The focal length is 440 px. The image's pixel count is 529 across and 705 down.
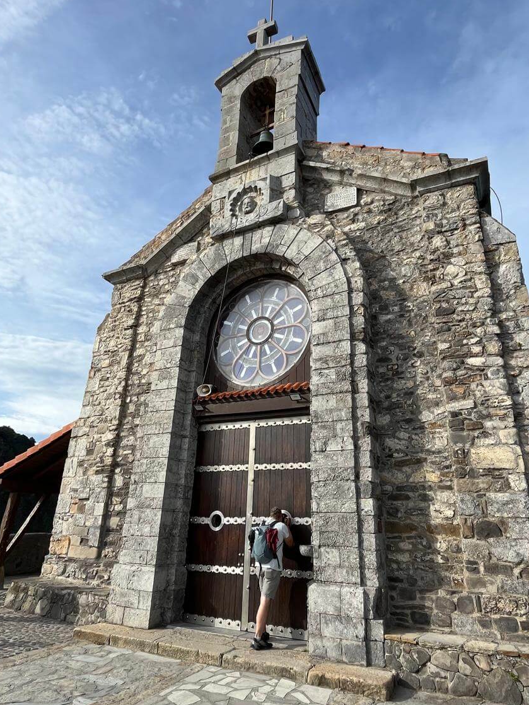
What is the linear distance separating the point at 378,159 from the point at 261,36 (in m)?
4.18

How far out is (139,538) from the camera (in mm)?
5523

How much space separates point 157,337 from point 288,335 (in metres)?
2.08

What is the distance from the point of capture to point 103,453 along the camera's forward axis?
6.82 m

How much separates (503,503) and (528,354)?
61.4 inches

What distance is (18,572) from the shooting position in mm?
10595

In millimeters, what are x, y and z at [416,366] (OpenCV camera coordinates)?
(1772, 154, 5038)

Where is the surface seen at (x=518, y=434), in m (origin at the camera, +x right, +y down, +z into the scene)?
(2.52, 0.81, 4.26)

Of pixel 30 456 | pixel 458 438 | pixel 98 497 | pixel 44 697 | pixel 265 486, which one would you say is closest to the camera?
pixel 44 697

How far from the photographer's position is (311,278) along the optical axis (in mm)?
5756

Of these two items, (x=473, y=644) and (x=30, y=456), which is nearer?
(x=473, y=644)

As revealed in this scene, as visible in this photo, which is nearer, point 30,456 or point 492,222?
point 492,222

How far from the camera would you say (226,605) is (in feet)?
17.4

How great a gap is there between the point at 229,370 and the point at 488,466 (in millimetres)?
3630

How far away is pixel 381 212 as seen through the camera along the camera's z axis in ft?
19.7

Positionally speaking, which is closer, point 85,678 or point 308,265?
point 85,678

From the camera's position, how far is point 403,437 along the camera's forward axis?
190 inches

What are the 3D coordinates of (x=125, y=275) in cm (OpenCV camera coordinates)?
(-257, -143, 816)

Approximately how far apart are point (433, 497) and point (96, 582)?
465 centimetres

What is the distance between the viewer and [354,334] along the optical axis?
202 inches

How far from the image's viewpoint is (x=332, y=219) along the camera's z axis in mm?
6391

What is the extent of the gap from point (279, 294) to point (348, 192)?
1807 millimetres

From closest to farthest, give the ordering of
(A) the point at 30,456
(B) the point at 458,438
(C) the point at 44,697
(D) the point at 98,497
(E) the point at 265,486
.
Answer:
1. (C) the point at 44,697
2. (B) the point at 458,438
3. (E) the point at 265,486
4. (D) the point at 98,497
5. (A) the point at 30,456
